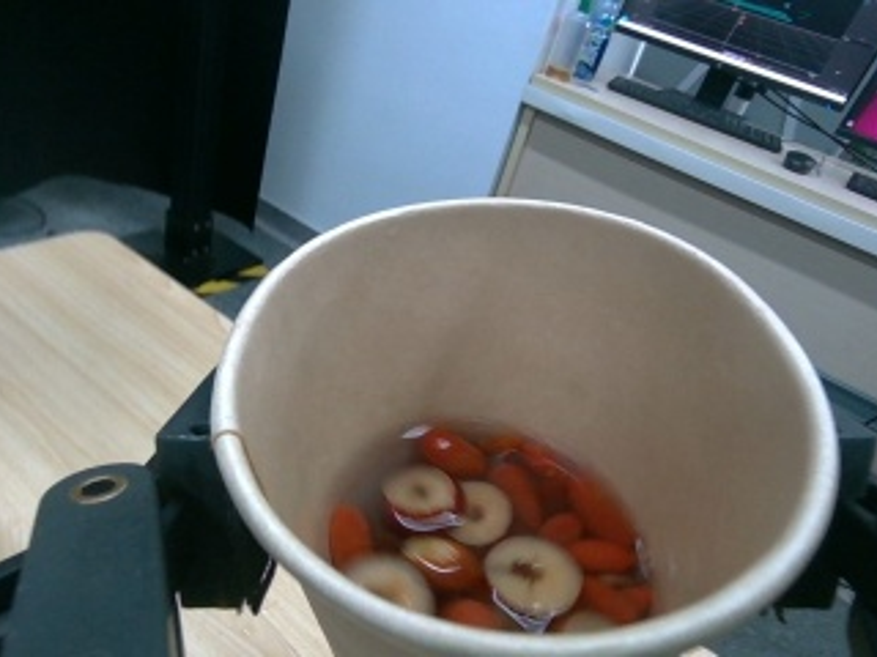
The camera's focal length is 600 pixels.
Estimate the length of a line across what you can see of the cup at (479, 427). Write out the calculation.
Physical span ~ 7.2 cm
Opposite edges: (212, 427), (834, 427)
Span in pixels = 834 - 212 = 622 px
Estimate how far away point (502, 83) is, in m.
1.379
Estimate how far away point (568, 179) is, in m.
1.388
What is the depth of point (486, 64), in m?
1.381
